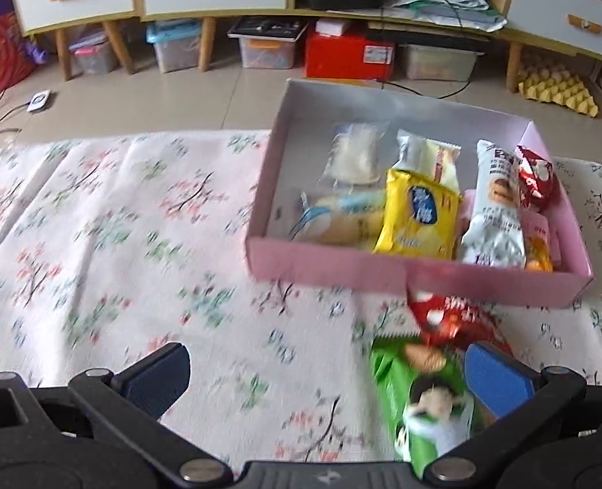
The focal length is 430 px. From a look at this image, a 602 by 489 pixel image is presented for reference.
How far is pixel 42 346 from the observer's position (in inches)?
10.13

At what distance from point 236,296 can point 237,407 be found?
7.9cm

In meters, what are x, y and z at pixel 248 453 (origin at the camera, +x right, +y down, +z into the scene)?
(-0.032, 0.120, 0.225)

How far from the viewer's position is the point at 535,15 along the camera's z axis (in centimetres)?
85.3

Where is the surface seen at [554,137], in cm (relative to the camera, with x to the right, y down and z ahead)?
(67.0, -28.8, 96.8)

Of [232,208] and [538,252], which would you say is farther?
[232,208]

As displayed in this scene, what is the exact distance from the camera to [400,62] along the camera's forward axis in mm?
1082

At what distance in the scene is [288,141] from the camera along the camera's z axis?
38.5cm

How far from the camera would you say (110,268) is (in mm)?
299

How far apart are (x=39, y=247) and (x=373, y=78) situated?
0.955 meters

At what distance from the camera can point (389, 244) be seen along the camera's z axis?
11.09 inches

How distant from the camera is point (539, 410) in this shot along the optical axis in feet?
0.236

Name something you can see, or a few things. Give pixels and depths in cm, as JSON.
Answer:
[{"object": "floral cloth", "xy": [101, 259], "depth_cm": 30.4}, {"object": "red pack", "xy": [457, 316], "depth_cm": 25.1}, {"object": "green pack", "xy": [423, 393], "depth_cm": 20.5}, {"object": "yellow pack", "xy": [420, 213], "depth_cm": 29.7}, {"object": "red box", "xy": [351, 50], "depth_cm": 99.8}, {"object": "long white pack", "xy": [494, 210], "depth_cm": 27.3}]

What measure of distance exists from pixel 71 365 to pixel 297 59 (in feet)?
3.390

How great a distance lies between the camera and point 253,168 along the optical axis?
367 mm

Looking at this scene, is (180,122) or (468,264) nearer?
(468,264)

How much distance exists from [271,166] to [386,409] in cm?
19.7

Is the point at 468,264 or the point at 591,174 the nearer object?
the point at 468,264
